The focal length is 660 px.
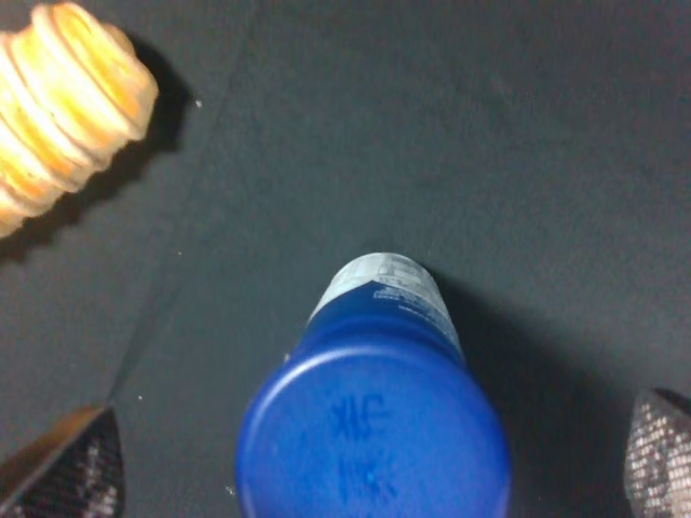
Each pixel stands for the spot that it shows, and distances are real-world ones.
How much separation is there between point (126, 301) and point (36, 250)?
0.155ft

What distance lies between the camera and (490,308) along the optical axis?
0.294 m

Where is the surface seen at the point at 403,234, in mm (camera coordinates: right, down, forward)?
(25, -11, 294)

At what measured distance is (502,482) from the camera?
116 millimetres

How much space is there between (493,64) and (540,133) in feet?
0.118

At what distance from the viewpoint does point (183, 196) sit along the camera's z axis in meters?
0.297

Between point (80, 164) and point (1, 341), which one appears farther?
point (1, 341)

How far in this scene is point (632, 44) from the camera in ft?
0.931

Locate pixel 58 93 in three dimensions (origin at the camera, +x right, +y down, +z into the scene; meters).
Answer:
(-0.113, -0.065, 0.260)

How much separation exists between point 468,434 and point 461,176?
0.190m

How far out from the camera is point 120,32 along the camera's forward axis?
0.889 feet

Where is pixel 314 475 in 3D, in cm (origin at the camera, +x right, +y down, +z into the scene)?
(-0.6, 3.8, 11.6)

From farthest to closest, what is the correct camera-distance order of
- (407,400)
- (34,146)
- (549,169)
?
(549,169), (34,146), (407,400)

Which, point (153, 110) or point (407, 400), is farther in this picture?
point (153, 110)

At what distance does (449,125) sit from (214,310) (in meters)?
0.134

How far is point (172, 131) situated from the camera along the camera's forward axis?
0.295m

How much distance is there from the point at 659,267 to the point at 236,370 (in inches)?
7.60

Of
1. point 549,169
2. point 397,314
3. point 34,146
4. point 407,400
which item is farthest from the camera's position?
point 549,169

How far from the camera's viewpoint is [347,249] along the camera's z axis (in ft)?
0.969

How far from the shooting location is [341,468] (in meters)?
0.116

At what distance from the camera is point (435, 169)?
0.955 ft

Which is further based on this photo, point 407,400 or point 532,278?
point 532,278

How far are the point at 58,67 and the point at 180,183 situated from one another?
0.221ft
